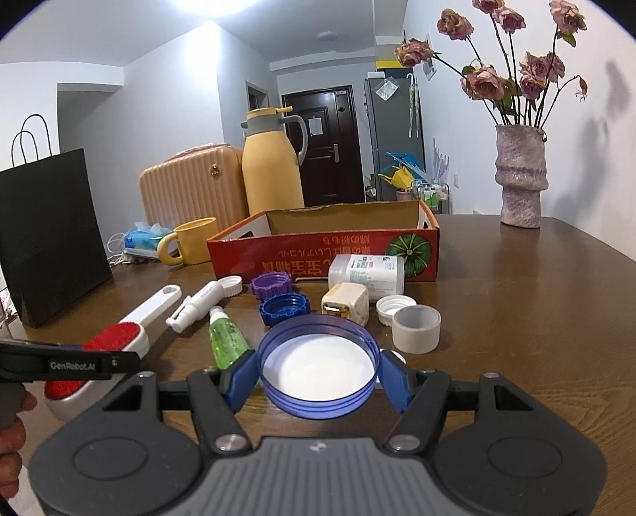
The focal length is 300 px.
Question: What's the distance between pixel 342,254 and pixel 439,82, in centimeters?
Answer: 216 cm

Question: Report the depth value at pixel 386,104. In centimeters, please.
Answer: 265 cm

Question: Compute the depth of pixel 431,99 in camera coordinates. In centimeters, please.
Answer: 206 cm

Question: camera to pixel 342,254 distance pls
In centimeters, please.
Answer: 37 cm

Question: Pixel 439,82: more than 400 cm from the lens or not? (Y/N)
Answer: N

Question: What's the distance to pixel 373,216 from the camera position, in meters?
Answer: 0.57 m

